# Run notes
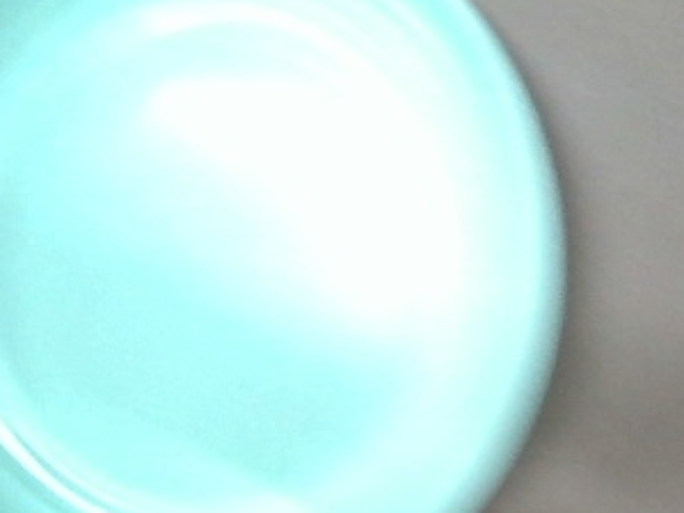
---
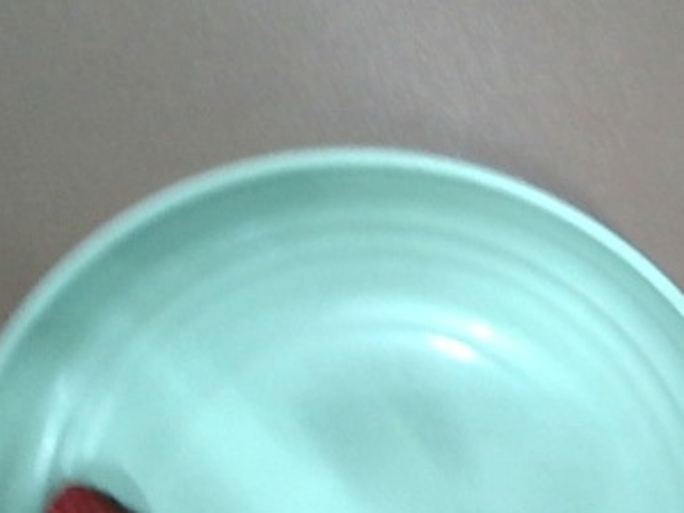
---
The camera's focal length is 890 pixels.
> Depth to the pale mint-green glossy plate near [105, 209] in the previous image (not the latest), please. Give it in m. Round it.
Its depth is about 0.27 metres.
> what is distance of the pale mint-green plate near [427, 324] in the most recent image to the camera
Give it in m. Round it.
About 0.22 metres.
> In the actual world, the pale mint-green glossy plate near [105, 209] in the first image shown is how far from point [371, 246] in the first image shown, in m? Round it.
Roughly 0.08 metres in a straight line.
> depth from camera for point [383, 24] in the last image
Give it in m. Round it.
I'd estimate 0.23 metres.
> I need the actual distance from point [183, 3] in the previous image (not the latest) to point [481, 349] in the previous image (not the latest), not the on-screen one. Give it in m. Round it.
approx 0.13 metres
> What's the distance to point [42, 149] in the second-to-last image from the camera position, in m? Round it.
Looks like 0.27 metres.
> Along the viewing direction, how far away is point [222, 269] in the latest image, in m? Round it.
0.22 metres, roughly.
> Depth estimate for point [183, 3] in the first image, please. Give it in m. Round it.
Somewhere near 0.26 metres.
